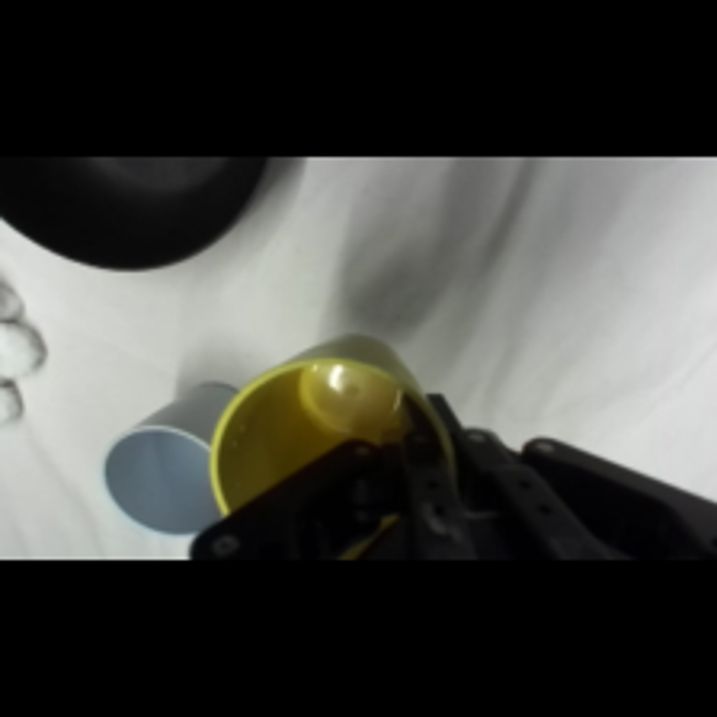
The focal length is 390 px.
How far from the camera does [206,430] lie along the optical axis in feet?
0.745

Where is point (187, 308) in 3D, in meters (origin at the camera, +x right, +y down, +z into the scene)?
(-0.121, -0.038, 0.272)

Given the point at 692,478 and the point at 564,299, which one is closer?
the point at 564,299

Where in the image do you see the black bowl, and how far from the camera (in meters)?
(129, 209), 0.239 meters

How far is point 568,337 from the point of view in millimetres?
263

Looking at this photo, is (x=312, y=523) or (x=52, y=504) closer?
(x=312, y=523)

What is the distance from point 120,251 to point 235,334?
8.7 centimetres

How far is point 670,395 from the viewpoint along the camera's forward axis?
27.4 cm

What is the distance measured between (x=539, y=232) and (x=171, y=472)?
0.295 metres

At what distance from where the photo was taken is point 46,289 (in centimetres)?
27.2

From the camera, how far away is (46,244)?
200 millimetres

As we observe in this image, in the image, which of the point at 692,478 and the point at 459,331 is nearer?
the point at 459,331

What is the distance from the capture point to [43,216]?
8.21 inches

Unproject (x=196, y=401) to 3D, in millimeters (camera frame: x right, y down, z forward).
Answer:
(-107, 25, 255)

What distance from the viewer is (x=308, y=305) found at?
266 millimetres

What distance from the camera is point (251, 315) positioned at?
0.271 metres

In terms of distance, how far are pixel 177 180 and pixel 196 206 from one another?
20 mm

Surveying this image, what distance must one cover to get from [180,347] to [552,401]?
0.893ft
